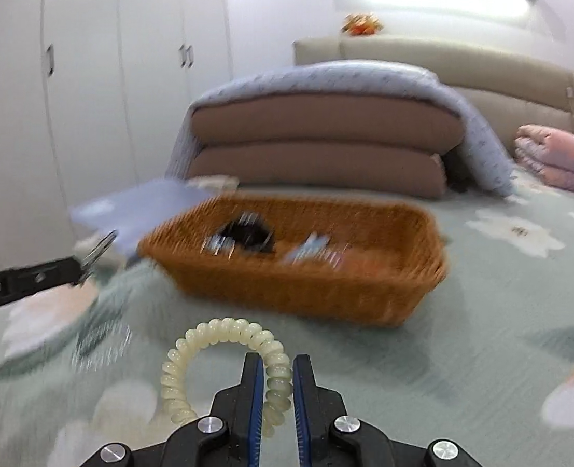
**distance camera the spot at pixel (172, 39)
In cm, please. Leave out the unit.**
143.8

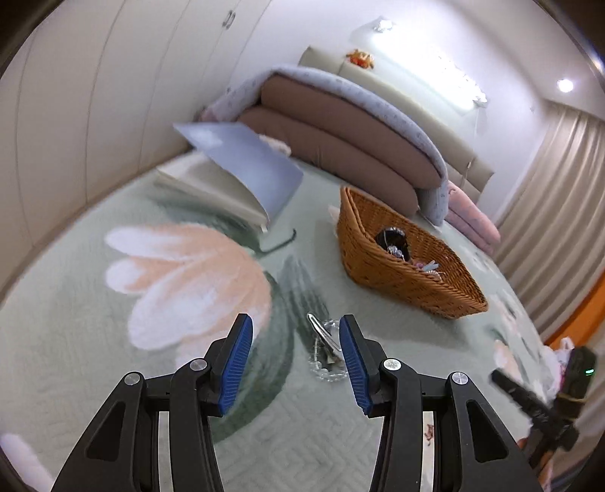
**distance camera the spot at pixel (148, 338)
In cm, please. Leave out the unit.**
13.1

